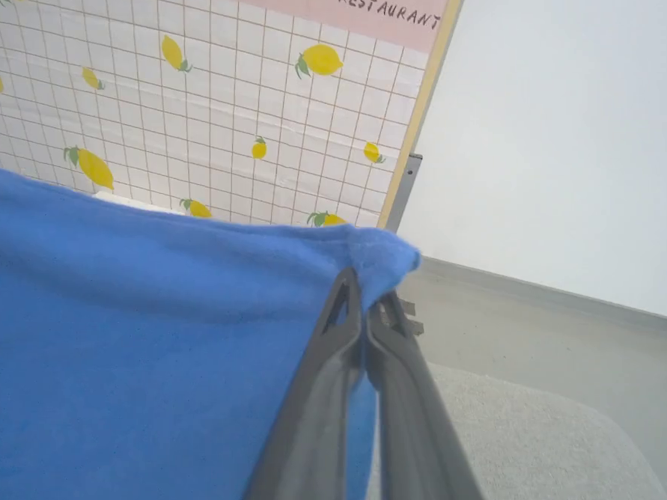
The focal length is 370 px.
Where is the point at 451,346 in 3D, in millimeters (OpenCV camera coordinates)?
(265, 218, 823)

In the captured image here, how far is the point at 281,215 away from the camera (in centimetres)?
78.7

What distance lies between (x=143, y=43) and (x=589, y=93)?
33.28 inches

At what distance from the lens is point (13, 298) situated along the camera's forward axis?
172mm

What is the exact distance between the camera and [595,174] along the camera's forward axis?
2.591 ft

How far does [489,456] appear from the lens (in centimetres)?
32.0

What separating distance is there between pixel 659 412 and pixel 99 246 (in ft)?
3.607

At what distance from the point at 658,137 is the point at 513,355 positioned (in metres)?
0.560

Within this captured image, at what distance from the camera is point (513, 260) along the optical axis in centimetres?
95.0

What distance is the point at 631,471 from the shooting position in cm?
34.2

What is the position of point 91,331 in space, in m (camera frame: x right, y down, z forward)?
(-0.106, 0.036, 0.163)

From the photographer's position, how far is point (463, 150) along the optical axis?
810 millimetres

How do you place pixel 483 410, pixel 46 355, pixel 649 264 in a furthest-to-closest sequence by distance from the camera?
pixel 649 264, pixel 483 410, pixel 46 355

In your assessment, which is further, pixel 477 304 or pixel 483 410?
pixel 477 304

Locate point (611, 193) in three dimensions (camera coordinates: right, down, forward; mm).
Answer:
(635, -129, 807)

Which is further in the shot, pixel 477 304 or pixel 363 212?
pixel 477 304

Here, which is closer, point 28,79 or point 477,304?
point 28,79

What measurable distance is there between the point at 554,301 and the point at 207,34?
1.048 metres

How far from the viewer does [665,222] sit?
82.4cm

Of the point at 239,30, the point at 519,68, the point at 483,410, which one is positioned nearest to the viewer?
the point at 483,410

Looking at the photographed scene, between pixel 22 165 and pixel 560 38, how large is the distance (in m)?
1.159

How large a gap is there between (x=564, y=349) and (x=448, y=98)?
665 millimetres

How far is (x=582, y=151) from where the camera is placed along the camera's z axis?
2.516ft
